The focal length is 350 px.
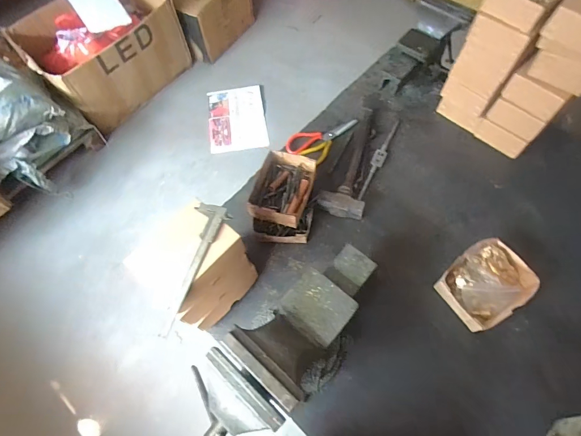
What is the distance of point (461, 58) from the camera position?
0.85 meters

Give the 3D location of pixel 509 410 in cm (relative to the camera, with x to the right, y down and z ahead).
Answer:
(42.6, 37.4, 68.6)

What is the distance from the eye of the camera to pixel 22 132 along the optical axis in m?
1.46

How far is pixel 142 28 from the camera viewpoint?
163.1cm

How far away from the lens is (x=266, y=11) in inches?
82.24

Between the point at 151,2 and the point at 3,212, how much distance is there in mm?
1257

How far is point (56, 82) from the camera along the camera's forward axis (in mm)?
1522

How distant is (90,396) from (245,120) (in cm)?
136.6

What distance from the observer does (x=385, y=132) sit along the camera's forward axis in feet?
3.11

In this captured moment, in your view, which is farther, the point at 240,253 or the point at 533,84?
the point at 533,84

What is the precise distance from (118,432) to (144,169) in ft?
3.62

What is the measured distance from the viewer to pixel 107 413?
126.6 cm

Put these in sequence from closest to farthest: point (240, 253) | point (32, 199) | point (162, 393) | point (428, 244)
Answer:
point (240, 253) → point (428, 244) → point (162, 393) → point (32, 199)

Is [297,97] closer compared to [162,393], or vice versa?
[162,393]

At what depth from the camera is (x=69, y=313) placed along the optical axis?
140.8cm

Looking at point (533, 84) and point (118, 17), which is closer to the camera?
point (533, 84)

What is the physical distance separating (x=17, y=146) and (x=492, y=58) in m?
1.71

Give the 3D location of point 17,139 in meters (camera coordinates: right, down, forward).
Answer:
(-1.125, -0.323, 1.455)

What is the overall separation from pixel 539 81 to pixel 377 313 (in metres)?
0.61

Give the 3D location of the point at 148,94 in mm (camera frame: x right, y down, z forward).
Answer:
(-757, -657, 1886)

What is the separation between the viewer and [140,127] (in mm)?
1849

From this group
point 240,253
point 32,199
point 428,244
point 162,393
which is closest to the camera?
point 240,253

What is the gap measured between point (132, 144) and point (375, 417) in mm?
1653
